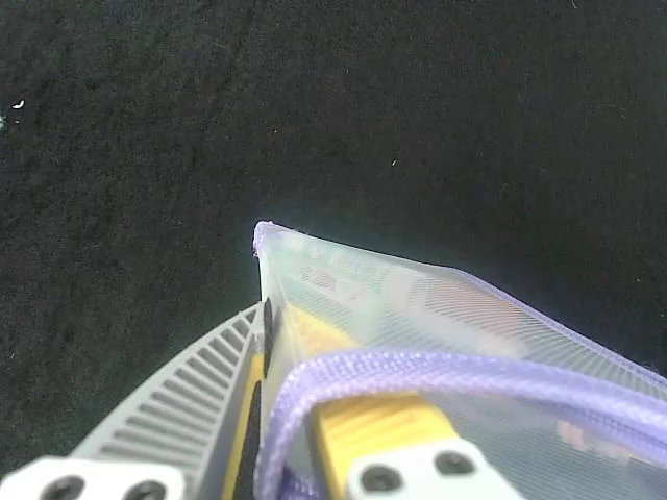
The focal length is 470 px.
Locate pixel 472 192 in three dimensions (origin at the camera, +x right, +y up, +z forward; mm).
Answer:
(90, 36, 301)

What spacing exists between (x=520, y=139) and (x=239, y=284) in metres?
0.204

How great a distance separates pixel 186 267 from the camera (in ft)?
0.906

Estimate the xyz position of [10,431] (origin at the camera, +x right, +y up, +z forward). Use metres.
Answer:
(-0.173, -0.099, 0.253)

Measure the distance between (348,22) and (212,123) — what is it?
112 millimetres

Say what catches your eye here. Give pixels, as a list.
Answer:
- pouch (417, 302)

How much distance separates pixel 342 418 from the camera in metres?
0.089

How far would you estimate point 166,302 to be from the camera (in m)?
0.272

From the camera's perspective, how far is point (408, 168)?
299mm

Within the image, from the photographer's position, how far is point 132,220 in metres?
0.276

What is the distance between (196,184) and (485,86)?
197mm

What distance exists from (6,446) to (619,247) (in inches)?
15.04

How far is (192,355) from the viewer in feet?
0.362

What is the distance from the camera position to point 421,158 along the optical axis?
0.301 metres

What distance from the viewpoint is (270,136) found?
0.292 meters
